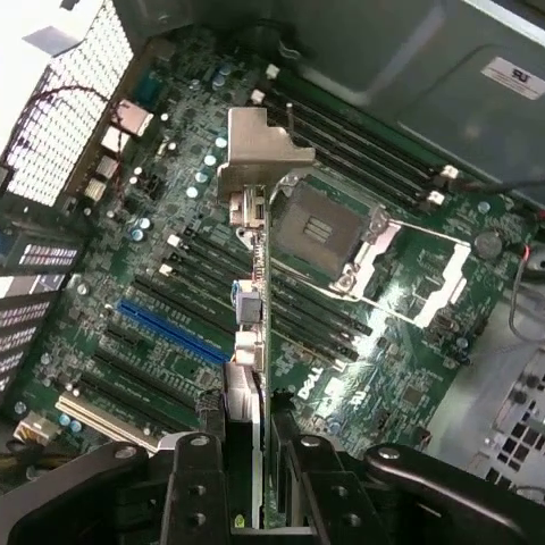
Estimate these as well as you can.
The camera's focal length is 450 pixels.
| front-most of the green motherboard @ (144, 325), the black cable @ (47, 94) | The black cable. |
